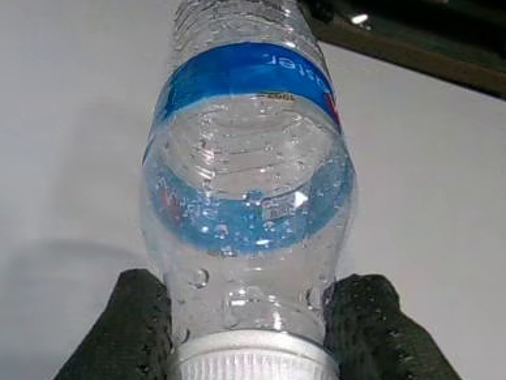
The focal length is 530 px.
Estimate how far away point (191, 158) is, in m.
0.111
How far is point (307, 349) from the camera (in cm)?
8.2
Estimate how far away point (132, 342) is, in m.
0.074
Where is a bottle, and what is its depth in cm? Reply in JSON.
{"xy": [248, 169], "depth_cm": 10.7}
